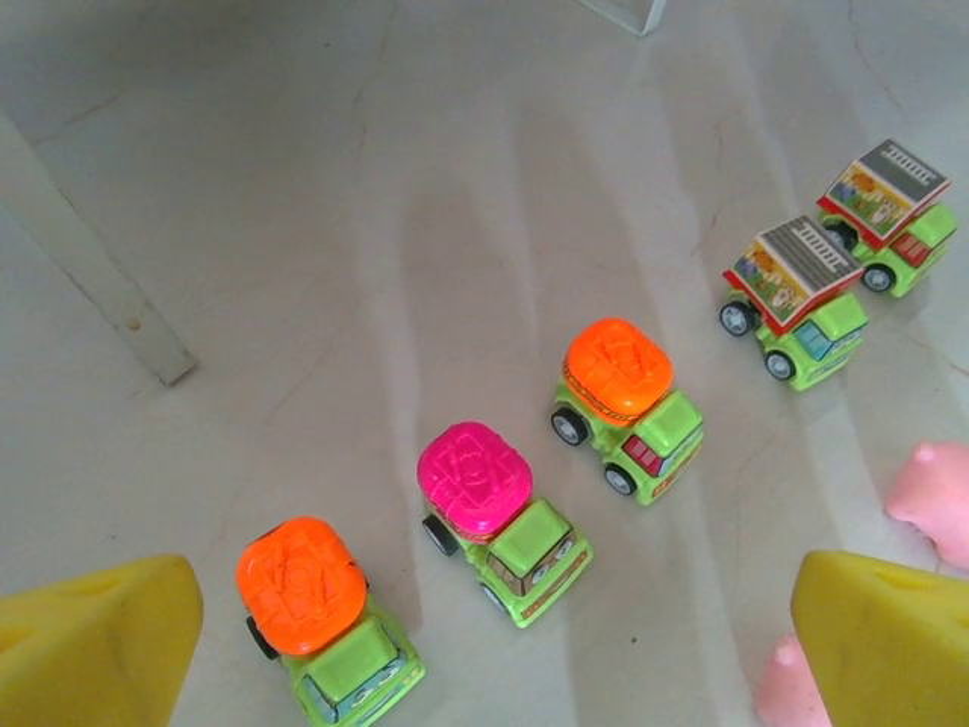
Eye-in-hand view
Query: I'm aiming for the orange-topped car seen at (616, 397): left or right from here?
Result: Right
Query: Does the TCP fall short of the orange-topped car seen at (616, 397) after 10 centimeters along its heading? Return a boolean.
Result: False
